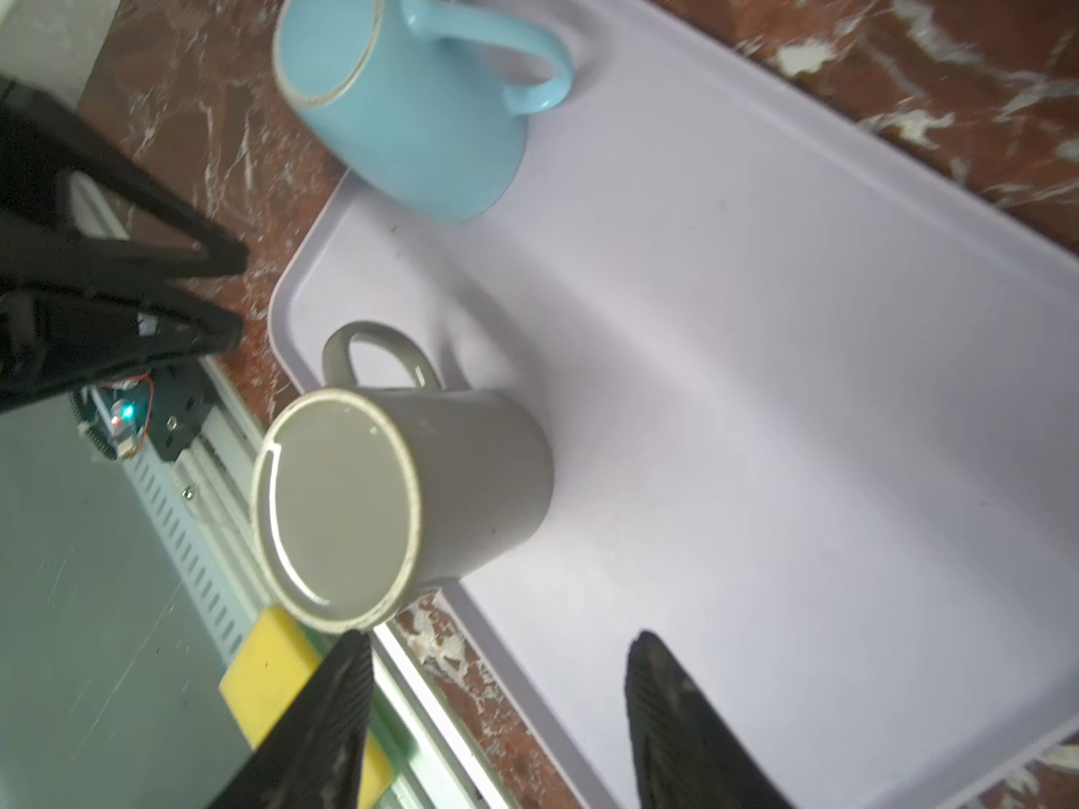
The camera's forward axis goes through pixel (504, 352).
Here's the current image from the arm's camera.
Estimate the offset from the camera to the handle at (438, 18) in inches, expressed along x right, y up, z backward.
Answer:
(-0.8, 4.9, -7.6)
